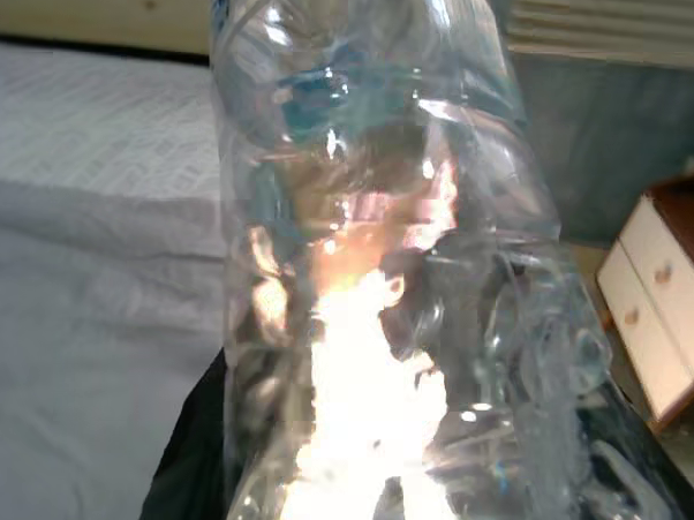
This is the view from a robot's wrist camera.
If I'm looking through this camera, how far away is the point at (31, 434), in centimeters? Somewhere near 34.9 cm.
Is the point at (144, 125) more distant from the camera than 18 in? yes
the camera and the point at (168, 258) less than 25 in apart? yes
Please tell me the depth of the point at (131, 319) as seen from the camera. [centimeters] I'd say 43.1 cm.
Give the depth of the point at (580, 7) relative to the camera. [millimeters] Close to 852 mm.
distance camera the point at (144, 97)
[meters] About 0.832 m from the camera.
